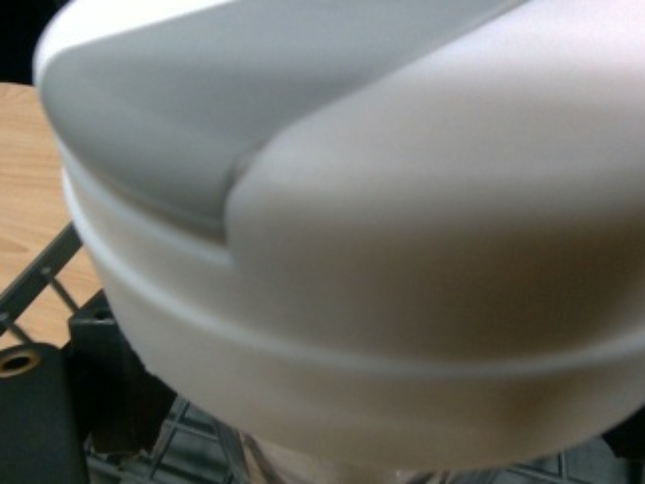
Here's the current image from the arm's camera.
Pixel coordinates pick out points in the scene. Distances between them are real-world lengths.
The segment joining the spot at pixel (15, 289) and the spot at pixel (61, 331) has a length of 12 cm.
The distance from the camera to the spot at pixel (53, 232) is 30 cm.
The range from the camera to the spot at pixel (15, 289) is 14 cm.
